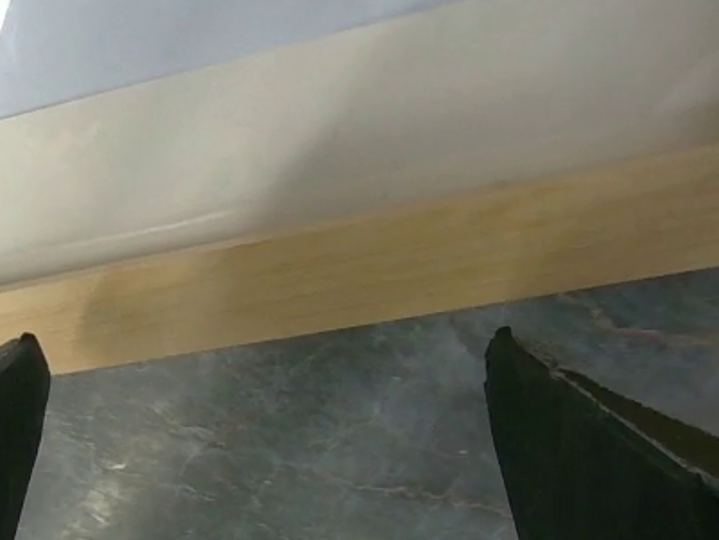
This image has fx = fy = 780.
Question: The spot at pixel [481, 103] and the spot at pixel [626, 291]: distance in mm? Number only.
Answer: 51

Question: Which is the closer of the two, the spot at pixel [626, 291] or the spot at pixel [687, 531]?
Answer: spot at pixel [687, 531]

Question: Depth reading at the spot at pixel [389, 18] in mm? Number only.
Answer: 149

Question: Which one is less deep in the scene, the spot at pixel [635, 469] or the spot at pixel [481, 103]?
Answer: spot at pixel [635, 469]

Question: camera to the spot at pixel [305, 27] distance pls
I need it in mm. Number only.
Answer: 150

